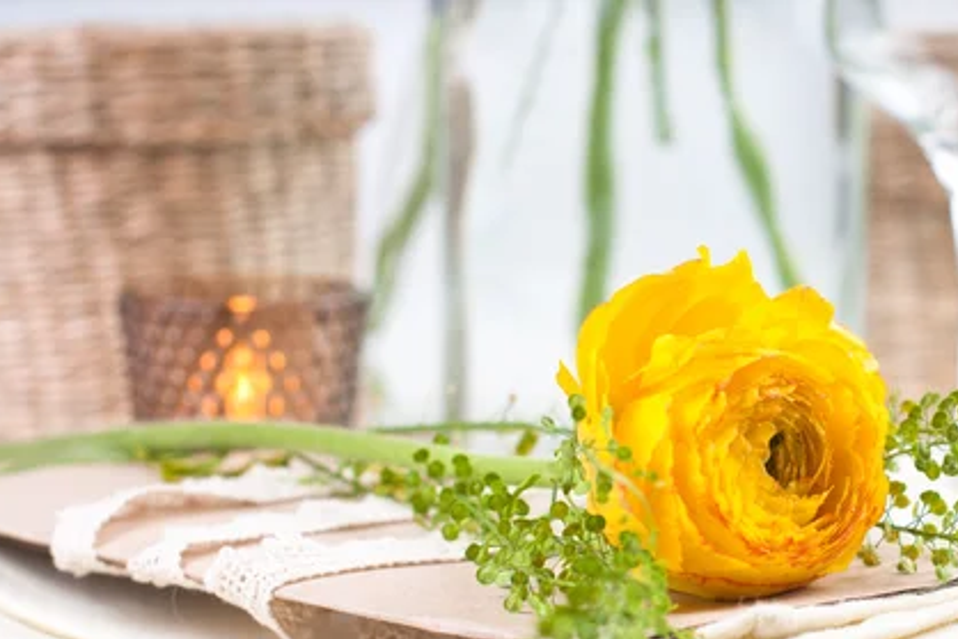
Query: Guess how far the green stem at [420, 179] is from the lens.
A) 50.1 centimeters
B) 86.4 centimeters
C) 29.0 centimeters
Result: B
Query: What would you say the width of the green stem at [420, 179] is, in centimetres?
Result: 0.7 centimeters
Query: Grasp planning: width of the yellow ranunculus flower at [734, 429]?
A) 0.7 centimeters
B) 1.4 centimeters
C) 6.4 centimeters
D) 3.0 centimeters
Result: C
